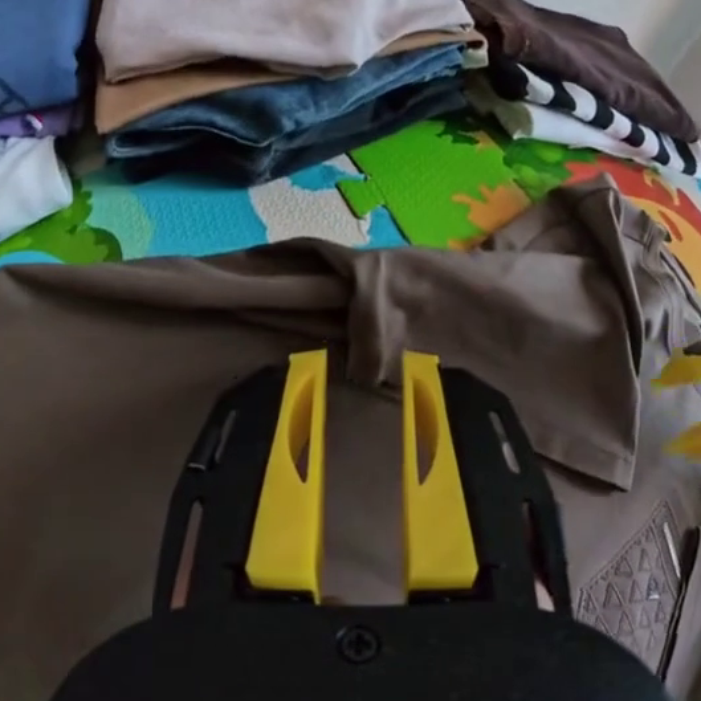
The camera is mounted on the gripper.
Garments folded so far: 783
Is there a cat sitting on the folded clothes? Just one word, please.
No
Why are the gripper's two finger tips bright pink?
They're yellow, not pink.
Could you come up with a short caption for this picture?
Robot gripper over a brown shirt
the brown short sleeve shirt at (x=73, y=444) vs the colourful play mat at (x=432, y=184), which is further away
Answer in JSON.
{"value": "colourful play mat"}
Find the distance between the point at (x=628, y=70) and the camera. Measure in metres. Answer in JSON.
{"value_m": 0.379}
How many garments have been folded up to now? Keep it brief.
783 garments
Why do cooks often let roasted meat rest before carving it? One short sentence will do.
Resting helps the meat keep more of its juices when it's cut.
